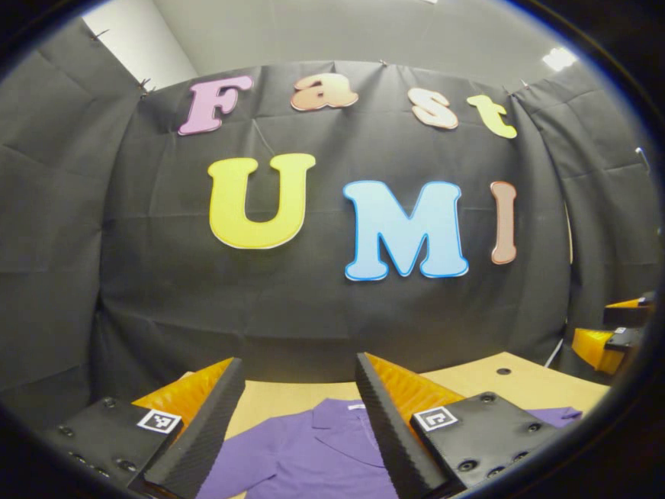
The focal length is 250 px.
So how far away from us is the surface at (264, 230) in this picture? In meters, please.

The surface at (264, 230) appears at a camera distance of 0.703 m.

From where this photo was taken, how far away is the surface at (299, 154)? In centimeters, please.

The camera is separated from the surface at (299, 154) by 74.4 cm.

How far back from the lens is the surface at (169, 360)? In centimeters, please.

Relative to the camera, the surface at (169, 360) sits at a depth of 63.0 cm.

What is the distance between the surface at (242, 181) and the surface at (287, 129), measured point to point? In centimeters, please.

Measured in 3D, the distance from the surface at (242, 181) to the surface at (287, 129) is 28.8 cm.

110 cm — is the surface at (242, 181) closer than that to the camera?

Yes.

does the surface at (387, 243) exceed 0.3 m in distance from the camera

Yes.

